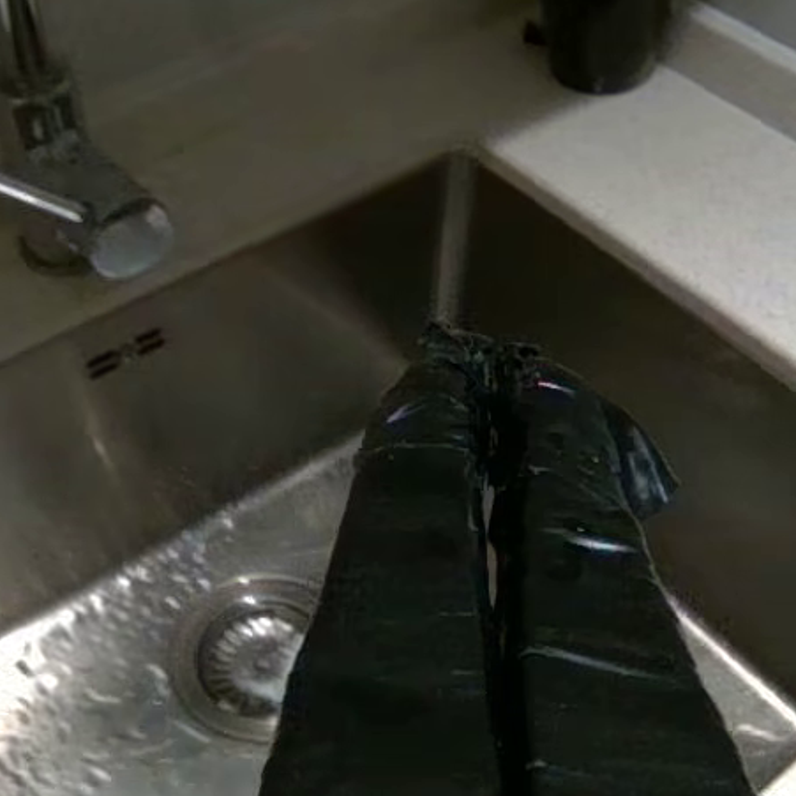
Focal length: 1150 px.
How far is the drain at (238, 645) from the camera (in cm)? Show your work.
True size ≈ 10.5 cm
Edges: (212, 729), (260, 577)
Size in the image = √((260 - 212)² + (729 - 577)²) = 159 px
Distance from the camera = focal length × true size / size in the image = 1150 × 10.5 / 159 = 75.9 cm
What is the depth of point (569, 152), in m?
0.687
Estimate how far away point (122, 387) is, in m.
0.657
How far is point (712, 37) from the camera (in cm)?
71.4
